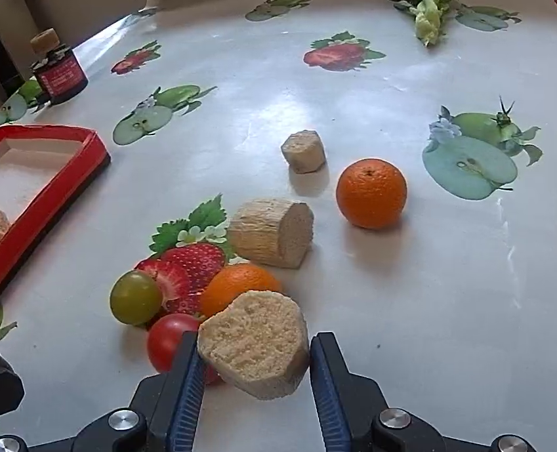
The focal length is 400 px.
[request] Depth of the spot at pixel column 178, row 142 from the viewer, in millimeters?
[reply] 300 mm.
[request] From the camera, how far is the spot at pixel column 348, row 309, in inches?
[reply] 7.1 in.
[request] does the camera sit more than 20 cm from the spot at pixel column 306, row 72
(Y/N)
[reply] Y.
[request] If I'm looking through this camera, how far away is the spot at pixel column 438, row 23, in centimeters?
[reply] 33.2 cm.
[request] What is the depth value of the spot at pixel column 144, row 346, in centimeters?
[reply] 18.5 cm.
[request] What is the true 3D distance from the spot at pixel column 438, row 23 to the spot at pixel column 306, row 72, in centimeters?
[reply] 14.4 cm.
